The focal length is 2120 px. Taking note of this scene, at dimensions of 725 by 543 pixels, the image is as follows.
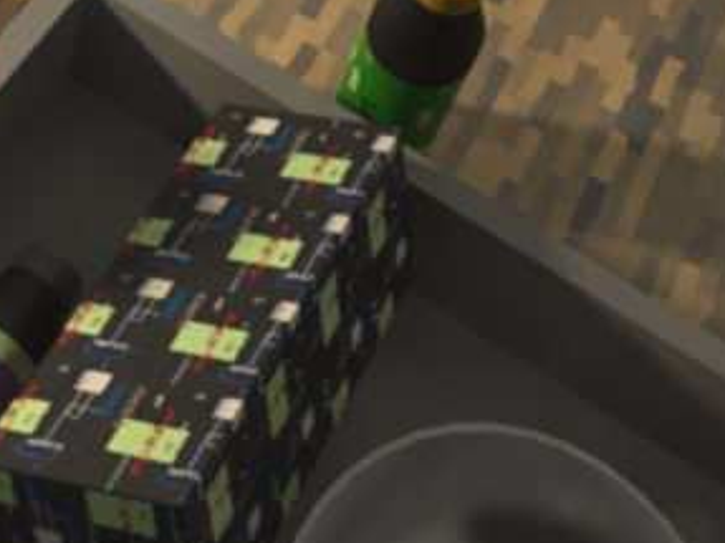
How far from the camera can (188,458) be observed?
0.689 metres

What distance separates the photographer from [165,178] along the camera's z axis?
90.2 centimetres

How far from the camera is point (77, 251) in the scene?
877 mm

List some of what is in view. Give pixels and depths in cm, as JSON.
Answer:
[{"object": "bottle", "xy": [420, 41], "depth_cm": 84.3}]

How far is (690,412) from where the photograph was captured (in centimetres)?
86.8

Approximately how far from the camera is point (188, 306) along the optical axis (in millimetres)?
749

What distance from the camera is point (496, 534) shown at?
80.5cm

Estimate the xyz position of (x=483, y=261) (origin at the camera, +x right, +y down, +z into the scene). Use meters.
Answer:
(0.049, -0.004, 0.861)

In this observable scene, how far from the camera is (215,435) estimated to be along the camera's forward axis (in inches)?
27.41

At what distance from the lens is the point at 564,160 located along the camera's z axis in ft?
3.143
